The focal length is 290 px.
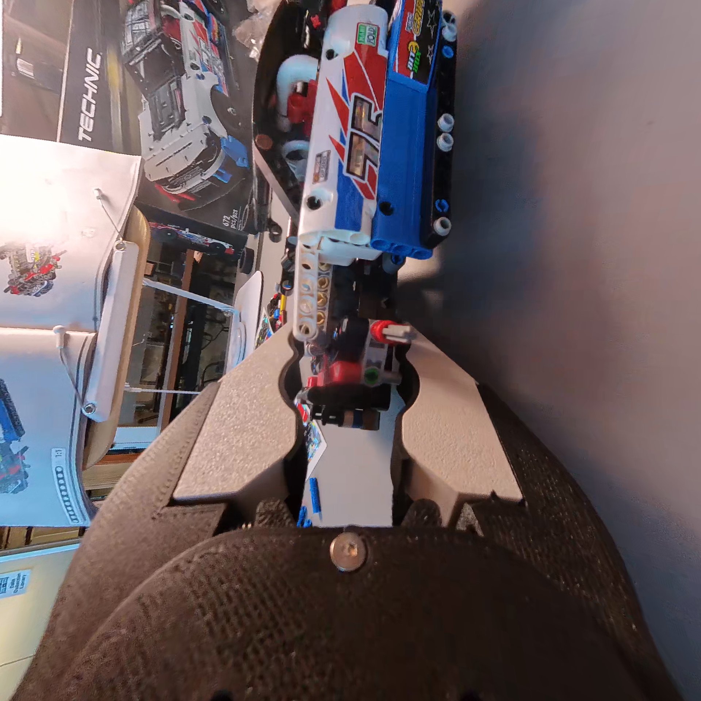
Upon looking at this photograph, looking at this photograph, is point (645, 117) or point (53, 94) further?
point (53, 94)

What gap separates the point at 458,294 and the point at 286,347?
0.082 metres

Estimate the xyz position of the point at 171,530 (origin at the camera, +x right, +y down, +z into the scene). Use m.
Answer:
(-0.034, 0.034, 0.056)

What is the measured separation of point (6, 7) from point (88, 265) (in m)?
0.385

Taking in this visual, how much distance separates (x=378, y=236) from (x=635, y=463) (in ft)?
0.321

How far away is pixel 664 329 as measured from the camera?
0.079 m

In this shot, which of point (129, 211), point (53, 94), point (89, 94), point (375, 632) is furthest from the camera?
point (53, 94)

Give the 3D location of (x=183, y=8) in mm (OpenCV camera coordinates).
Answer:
(-248, -508, 438)

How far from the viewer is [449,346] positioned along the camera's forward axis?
0.136 meters

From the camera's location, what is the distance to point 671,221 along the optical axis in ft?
0.263

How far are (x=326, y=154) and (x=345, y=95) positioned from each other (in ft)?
0.078

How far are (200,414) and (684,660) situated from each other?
13.2 cm

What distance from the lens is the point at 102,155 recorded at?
1.262 ft

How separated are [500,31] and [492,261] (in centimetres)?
10.9

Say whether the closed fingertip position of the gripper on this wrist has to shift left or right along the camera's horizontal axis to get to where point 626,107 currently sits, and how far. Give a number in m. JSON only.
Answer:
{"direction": "right", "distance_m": 0.086}

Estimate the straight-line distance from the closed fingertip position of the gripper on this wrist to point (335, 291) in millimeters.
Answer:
40

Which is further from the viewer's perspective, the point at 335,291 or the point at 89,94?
the point at 89,94

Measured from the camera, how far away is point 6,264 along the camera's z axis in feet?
1.068

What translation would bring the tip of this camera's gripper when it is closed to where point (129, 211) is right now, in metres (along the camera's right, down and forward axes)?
(-0.279, -0.162, 0.220)

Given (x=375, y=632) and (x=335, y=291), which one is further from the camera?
(x=335, y=291)

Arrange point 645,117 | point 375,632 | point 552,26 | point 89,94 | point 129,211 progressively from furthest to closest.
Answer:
point 89,94 → point 129,211 → point 552,26 → point 645,117 → point 375,632

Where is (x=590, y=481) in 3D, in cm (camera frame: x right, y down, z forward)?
(7.1, 3.9, 8.7)

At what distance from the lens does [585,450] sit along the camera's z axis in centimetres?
8.9

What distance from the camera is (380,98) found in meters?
0.104

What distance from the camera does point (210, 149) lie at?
485mm

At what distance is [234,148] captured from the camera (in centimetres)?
50.5

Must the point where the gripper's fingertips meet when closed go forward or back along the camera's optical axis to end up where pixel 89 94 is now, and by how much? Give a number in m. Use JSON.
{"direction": "forward", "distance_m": 0.251}
